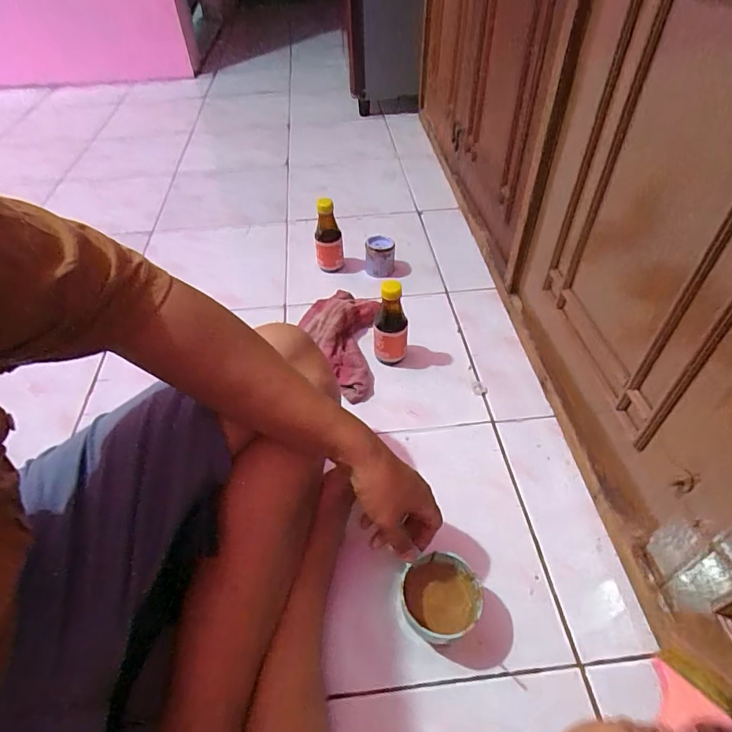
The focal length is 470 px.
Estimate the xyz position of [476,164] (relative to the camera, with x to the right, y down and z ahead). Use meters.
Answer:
(0.270, -0.491, 1.141)

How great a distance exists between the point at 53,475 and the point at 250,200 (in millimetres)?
1072

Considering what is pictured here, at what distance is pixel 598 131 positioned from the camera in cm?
54.2

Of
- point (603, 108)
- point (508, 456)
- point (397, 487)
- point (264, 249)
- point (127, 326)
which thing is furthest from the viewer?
point (264, 249)

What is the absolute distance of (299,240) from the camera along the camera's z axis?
44.99 inches

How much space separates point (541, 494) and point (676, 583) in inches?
6.46

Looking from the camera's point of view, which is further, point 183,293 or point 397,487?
point 397,487

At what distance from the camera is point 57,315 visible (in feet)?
1.027

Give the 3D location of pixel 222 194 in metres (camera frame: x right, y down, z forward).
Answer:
(-0.434, -0.519, 1.411)

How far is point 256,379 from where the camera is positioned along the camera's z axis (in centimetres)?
39.6

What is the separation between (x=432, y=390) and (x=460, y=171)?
739mm

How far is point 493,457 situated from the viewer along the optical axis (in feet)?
2.100

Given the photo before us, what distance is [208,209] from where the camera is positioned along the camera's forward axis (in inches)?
52.29

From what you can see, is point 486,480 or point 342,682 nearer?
point 342,682

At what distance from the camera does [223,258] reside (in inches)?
45.70

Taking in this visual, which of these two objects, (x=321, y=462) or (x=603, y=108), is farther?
(x=603, y=108)

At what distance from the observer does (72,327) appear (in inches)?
12.77

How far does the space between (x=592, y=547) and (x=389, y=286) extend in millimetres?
422

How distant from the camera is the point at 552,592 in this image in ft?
1.706

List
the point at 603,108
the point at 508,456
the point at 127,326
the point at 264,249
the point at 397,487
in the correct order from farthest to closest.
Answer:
the point at 264,249 → the point at 508,456 → the point at 603,108 → the point at 397,487 → the point at 127,326

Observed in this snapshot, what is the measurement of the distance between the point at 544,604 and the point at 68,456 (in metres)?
0.520

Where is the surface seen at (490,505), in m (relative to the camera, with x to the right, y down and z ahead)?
(0.157, 0.176, 0.588)

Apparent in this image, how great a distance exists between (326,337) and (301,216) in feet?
1.630
